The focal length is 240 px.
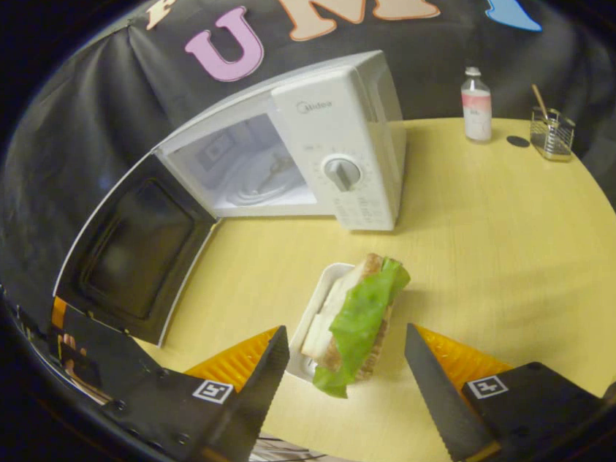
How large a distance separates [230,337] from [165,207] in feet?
1.00

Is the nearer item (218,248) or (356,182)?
(356,182)

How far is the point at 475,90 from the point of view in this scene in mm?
266

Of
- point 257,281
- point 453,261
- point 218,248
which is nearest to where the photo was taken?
point 453,261

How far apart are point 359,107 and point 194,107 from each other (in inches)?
32.05

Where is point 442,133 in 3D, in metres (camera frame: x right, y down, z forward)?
(0.296, -0.259, 0.425)

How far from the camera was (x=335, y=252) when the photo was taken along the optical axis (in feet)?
1.09

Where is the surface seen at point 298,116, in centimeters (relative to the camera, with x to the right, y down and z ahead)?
(-1.4, -13.0, 21.0)

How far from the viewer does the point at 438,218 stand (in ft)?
0.96

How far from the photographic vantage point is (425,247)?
0.901 ft

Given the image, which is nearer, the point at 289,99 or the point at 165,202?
the point at 289,99

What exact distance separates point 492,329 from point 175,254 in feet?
1.78

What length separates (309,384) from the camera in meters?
0.22

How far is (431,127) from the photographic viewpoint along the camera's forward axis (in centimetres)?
45.4

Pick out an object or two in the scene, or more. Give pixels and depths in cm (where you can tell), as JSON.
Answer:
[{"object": "white microwave", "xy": [343, 142], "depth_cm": 22.2}, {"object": "round wooden table", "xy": [504, 244], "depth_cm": 21.9}, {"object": "pink-labelled bottle", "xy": [476, 105], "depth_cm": 28.7}, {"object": "small white plate", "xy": [318, 310]}]

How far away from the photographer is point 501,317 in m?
0.17

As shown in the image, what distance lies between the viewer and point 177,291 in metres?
0.42

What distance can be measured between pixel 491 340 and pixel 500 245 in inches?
5.43
